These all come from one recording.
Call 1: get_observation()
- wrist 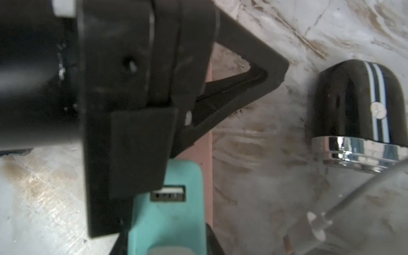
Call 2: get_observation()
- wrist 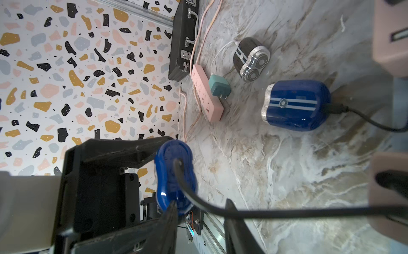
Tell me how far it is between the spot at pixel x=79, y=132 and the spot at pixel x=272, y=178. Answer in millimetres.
770
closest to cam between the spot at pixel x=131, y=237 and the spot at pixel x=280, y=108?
spot at pixel x=131, y=237
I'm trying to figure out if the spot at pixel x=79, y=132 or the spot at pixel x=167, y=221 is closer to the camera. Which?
spot at pixel x=167, y=221
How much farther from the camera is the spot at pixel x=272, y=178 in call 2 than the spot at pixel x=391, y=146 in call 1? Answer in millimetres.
53
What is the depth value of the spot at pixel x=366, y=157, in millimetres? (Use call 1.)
160
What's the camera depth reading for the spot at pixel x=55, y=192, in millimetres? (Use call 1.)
136
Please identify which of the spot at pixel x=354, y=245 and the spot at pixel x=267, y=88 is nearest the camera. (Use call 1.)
spot at pixel x=267, y=88
